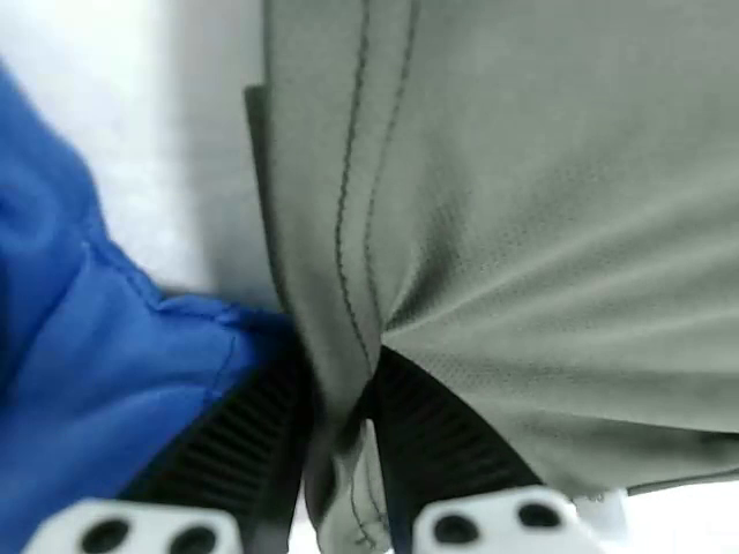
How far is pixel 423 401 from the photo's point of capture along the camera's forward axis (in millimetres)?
103

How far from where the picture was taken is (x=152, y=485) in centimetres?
8.2

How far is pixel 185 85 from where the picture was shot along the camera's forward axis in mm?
83

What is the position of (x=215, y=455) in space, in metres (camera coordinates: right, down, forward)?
(-0.026, 0.030, 0.089)

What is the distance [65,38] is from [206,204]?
33 millimetres

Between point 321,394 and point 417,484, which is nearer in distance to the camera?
point 417,484

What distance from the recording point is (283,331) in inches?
4.63

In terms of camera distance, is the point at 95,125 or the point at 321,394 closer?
the point at 95,125

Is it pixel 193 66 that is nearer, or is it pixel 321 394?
pixel 193 66

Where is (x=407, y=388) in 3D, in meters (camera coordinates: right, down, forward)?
(0.008, 0.023, 0.107)

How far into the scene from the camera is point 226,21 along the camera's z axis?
7.9 cm

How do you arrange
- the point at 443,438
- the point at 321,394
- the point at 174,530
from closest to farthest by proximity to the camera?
the point at 174,530
the point at 443,438
the point at 321,394

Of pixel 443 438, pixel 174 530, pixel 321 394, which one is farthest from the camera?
pixel 321 394

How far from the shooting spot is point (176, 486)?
82mm

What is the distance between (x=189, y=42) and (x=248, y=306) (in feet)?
0.177

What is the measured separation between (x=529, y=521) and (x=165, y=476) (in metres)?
0.057

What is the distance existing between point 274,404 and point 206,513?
0.030 m

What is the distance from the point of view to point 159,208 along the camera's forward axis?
3.78 inches

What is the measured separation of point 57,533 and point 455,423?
0.064m

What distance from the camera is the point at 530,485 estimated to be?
0.082 m

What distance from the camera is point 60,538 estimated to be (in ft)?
0.226

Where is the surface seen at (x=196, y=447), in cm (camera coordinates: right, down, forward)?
(-3.0, 2.9, 9.0)
